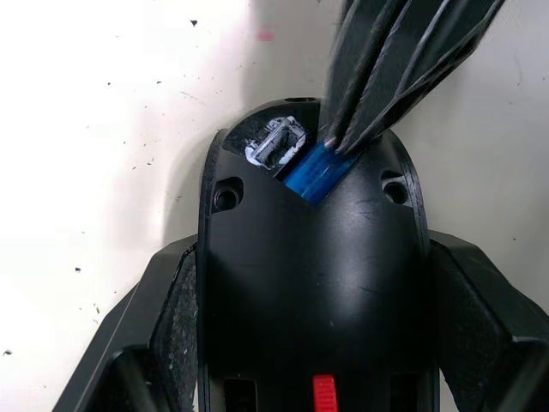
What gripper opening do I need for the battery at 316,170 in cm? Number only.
1.4
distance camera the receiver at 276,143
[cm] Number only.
8.6
